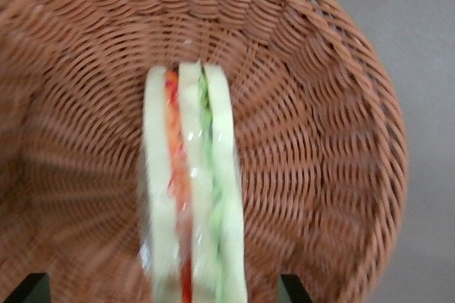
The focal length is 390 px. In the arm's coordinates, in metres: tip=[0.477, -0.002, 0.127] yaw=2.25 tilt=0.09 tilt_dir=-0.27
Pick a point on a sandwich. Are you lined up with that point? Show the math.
Sandwich: pixel (191, 202)
Where the gripper would land: (174, 252)
Offset right in the image ≈ 0.008 m
Offset up in the image ≈ 0.023 m
Image right, in the arm's axes = (cos(yaw), sin(yaw)) = (cos(2.25), sin(2.25)) = (-0.628, 0.778)
Image up, in the arm's axes = (-sin(yaw), cos(yaw)) = (-0.778, -0.628)
Move = offset right × image right + offset up × image up = 0.008 × (-0.628, 0.778) + 0.023 × (-0.778, -0.628) = (-0.023, -0.008) m
New position = tip + move = (0.477, -0.002) + (-0.023, -0.008) = (0.454, -0.010) m
Distance to move = √((-0.023)² + (-0.008)²) = 0.024 m
Lined up (within 0.02 m)? 0.024 ≥ 0.02, so no
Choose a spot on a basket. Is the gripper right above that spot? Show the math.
Basket: pixel (14, 142)
Where the gripper would land: (174, 252)
Offset right in the image ≈ -0.128 m
Offset up in the image ≈ 0.037 m
Image right, in the arm's axes = (cos(yaw), sin(yaw)) = (cos(2.25), sin(2.25)) = (-0.628, 0.778)
Image up, in the arm's axes = (-sin(yaw), cos(yaw)) = (-0.778, -0.628)
Move = offset right × image right + offset up × image up = -0.128 × (-0.628, 0.778) + 0.037 × (-0.778, -0.628) = (0.052, -0.123) m
New position = tip + move = (0.477, -0.002) + (0.052, -0.123) = (0.529, -0.125) m
Distance to move = √(0.052² + (-0.123)²) = 0.134 m
Lined up (within 0.02 m)? 0.134 ≥ 0.02, so no
